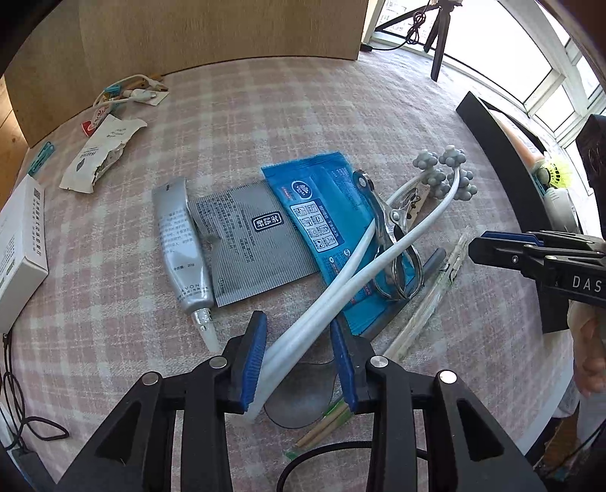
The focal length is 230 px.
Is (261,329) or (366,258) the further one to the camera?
(366,258)

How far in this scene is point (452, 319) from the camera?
0.470 feet

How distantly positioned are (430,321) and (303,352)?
9.8 cm

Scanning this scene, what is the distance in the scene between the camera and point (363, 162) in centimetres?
17.4

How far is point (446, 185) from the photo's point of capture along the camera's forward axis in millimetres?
148

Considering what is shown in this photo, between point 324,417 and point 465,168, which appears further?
point 465,168

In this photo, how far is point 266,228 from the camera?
0.448 ft

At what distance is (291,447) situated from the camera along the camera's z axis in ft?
0.34

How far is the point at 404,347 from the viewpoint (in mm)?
133

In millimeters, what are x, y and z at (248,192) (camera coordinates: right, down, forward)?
(-33, -41, 143)

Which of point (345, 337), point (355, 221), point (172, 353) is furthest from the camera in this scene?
point (355, 221)

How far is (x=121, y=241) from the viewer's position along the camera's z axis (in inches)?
5.06

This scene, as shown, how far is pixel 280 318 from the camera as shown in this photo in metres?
0.13

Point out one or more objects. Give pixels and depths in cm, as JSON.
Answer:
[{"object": "silver tube", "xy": [181, 242], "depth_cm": 12.6}, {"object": "dark spoon", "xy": [303, 394], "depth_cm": 11.7}, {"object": "blue packet", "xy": [321, 212], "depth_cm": 14.9}, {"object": "roller massager", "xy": [339, 295], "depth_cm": 11.1}, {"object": "grey sachet", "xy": [246, 242], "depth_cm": 13.2}, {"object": "checked tablecloth", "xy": [265, 125], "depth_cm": 17.4}]

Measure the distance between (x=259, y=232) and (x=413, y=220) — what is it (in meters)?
0.11

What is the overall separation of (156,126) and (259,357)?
0.21 m

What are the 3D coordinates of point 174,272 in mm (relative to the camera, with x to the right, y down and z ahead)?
(-71, 9, 118)

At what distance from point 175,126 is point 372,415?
27.4cm
